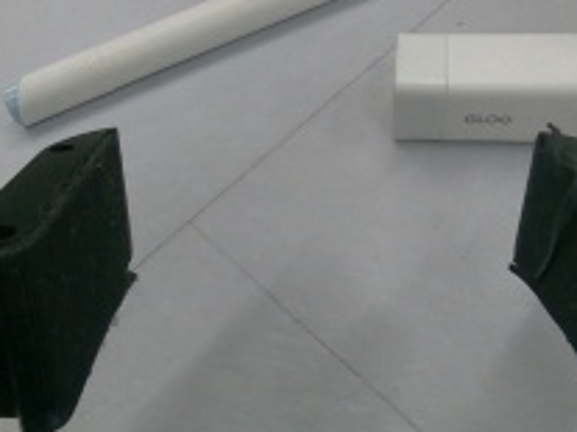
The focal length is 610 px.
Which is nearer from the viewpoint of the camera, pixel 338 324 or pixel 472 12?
pixel 338 324

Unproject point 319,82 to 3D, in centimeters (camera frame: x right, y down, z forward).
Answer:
(0.8, -3.6, 16.6)

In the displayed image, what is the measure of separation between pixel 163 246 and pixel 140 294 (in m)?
0.013

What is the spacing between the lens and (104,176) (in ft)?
0.328

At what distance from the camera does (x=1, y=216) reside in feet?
0.264

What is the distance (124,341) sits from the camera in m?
0.133

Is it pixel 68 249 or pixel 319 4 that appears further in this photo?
pixel 319 4

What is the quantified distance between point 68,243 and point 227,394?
5.5 centimetres

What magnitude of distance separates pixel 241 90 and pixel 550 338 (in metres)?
0.100

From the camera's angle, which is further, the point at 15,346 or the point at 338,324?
the point at 338,324

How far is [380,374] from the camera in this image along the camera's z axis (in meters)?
0.124

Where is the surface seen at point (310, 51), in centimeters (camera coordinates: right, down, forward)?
(0.6, -4.6, 17.2)

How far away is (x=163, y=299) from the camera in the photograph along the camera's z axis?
0.451 ft

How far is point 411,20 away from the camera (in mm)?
174

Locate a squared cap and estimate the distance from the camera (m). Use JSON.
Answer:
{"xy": [422, 87], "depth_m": 0.138}

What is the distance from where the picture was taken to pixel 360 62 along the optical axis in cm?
16.8

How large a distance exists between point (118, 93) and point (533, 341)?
0.126 metres

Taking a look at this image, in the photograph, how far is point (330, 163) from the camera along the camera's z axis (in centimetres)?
15.2
